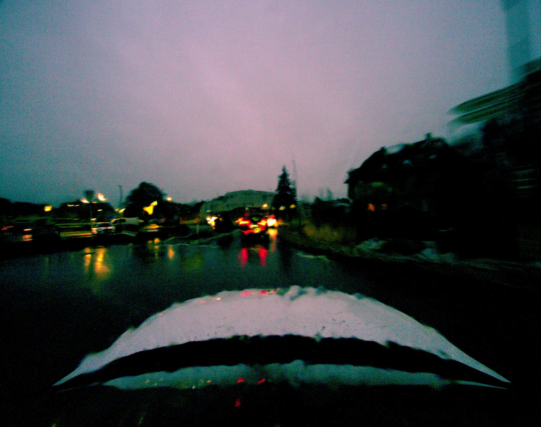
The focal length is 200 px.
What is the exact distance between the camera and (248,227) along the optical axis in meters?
13.3

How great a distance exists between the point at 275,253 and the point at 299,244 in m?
2.03

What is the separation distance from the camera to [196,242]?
12410 mm

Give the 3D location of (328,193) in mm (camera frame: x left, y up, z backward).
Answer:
(-5941, 2049, -22354)

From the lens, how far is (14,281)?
5224mm

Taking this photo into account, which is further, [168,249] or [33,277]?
[168,249]

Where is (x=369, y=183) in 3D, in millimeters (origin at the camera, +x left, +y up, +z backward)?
(-4053, 1209, -8597)

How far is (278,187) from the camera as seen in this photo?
182 feet

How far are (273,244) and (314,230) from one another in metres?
12.5

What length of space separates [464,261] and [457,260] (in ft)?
0.46

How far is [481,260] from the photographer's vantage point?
5263 millimetres

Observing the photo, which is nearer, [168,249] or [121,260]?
[121,260]

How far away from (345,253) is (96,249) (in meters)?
17.3

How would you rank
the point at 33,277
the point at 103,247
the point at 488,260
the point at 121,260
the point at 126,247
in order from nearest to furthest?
the point at 488,260, the point at 33,277, the point at 121,260, the point at 126,247, the point at 103,247

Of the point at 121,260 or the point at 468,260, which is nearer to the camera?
the point at 468,260

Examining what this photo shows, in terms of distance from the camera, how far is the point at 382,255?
20.9ft

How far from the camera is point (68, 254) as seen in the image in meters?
13.4

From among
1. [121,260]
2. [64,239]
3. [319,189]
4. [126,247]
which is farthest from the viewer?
[319,189]

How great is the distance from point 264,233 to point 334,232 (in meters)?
5.13

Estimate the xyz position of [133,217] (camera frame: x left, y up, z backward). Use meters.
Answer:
(30.06, -1.08, -43.08)

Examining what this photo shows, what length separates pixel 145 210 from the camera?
71418 millimetres

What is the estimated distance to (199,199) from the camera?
4543 cm

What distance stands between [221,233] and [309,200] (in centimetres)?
1535
